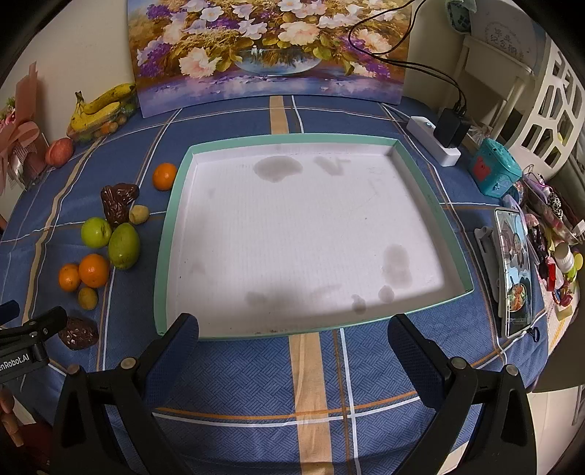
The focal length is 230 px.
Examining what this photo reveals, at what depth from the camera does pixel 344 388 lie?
0.155 m

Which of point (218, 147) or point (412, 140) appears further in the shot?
point (412, 140)

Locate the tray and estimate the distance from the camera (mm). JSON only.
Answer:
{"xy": [172, 219], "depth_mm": 202}

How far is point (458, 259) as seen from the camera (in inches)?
7.44

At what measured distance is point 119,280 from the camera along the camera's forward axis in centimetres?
19.0

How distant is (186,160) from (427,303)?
314 millimetres

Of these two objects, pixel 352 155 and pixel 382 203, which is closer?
pixel 382 203

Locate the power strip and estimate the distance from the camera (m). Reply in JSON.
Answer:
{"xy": [433, 146], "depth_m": 0.303}

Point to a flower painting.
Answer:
(271, 48)

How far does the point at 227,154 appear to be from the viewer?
0.872 ft

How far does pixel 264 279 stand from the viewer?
19.8cm

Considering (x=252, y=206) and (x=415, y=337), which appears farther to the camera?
(x=252, y=206)

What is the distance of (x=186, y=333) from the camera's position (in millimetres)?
87

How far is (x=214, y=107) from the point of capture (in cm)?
35.4

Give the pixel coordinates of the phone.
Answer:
[514, 272]

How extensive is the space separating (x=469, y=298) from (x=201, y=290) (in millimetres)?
286

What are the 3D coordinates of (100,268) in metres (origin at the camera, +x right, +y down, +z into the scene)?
(-0.201, 0.019, 0.172)

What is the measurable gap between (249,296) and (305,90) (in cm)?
41.8

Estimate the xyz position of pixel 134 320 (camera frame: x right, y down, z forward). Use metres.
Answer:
(-0.154, 0.069, 0.172)

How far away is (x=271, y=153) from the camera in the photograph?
0.276 metres

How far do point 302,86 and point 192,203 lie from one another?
33.8 centimetres
